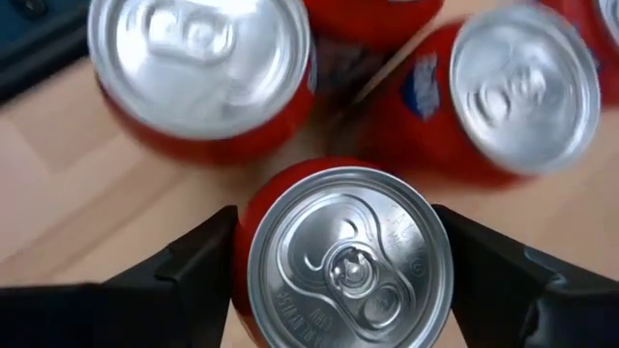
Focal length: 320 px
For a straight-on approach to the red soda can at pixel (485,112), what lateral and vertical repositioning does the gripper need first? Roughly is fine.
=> 4 cm right and 4 cm up
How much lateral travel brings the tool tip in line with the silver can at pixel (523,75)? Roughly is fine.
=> 6 cm right
